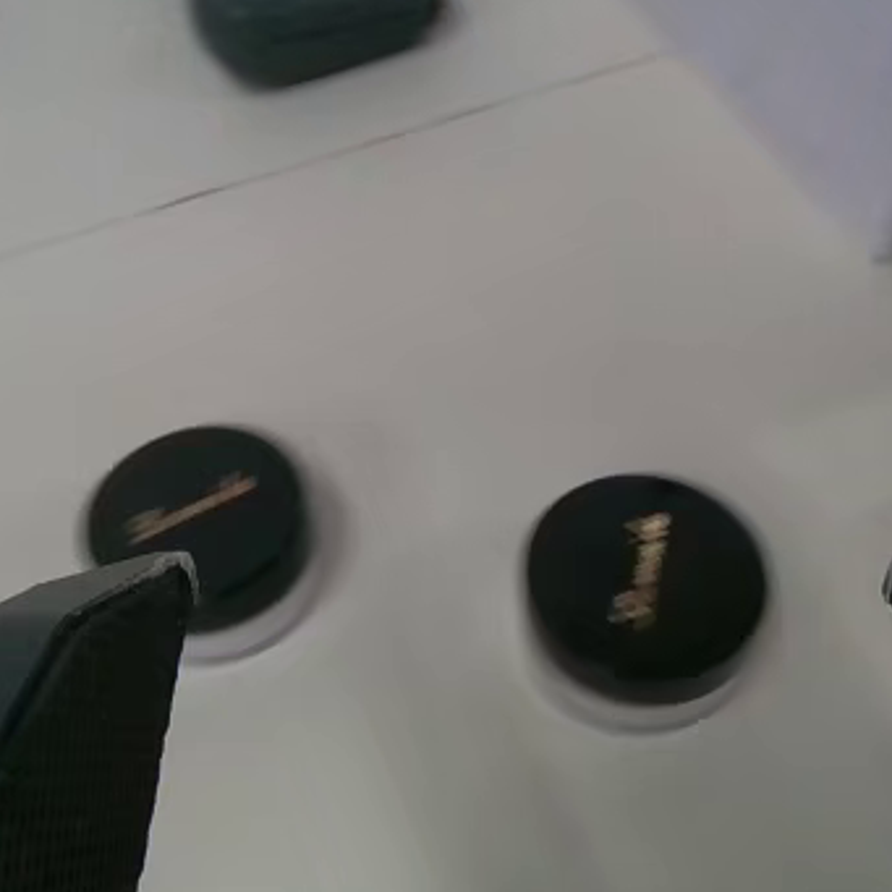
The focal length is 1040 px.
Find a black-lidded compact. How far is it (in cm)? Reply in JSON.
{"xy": [642, 568], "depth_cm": 21.8}
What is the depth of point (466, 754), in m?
0.221
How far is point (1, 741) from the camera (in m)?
0.063
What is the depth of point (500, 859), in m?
0.205
